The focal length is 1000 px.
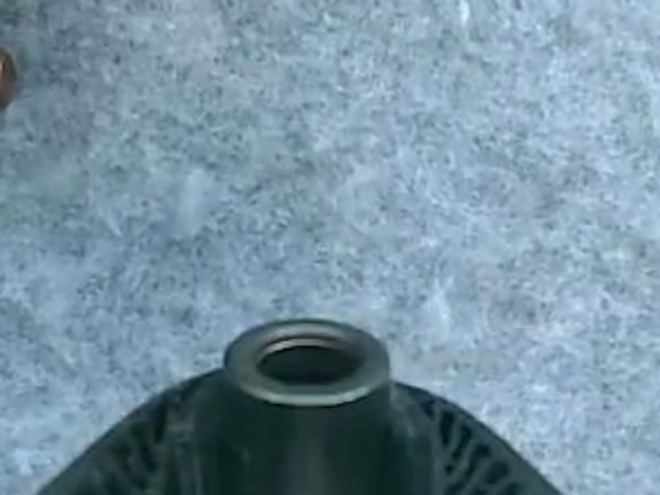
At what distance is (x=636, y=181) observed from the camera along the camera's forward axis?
0.16 metres

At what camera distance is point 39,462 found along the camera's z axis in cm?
16.9

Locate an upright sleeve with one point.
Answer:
[304,371]

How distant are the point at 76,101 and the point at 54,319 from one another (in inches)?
1.44

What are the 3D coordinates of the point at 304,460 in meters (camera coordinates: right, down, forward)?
(-0.003, 0.024, 0.114)

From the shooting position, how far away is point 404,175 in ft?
0.54

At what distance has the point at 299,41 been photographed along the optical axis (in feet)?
0.56

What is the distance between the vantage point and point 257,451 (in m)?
0.12

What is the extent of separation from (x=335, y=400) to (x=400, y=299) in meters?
0.05

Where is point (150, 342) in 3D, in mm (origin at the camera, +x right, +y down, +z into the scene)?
(-29, 15, 169)

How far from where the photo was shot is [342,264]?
6.53 inches

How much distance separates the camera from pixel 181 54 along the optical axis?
0.17 meters

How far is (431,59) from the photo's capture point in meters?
0.17

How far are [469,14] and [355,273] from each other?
47 mm

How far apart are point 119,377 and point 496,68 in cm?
8.0
